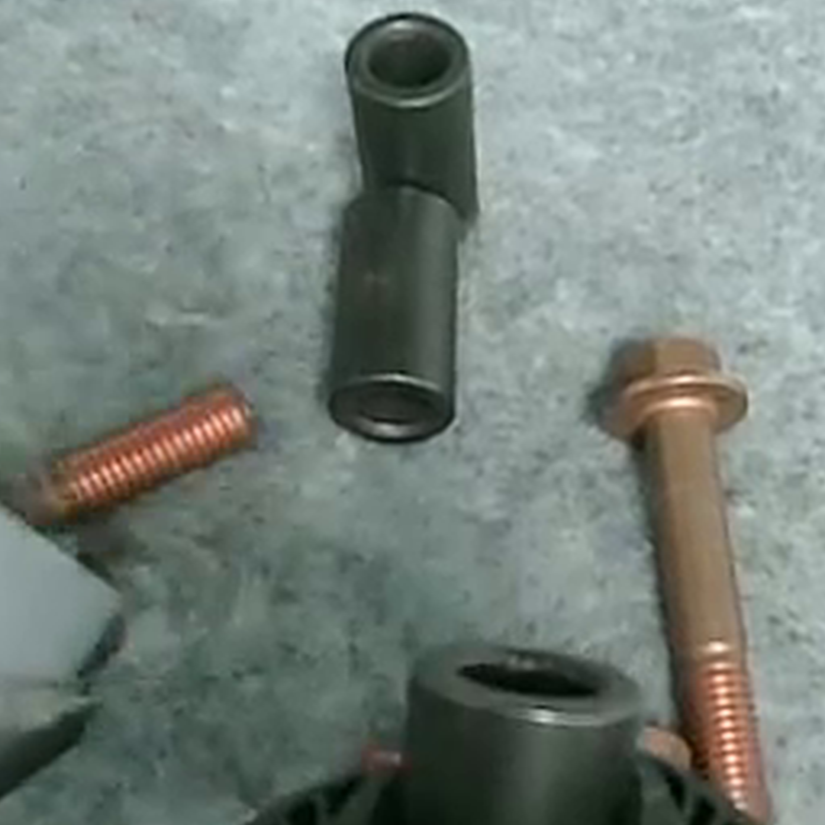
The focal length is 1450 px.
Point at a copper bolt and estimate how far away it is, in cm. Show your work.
Pixel: (675, 397)
Edges: (672, 338), (695, 750)
Size in the image = sqrt((695 - 672)^2 + (750 - 338)^2) = 413 px
True size ≈ 5.8 cm
Distance from the camera = focal length * true size / size in the image = 1450 * 5.8 / 413 = 20.4 cm
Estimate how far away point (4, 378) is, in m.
0.208
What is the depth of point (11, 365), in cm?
20.9
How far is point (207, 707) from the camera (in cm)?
18.6
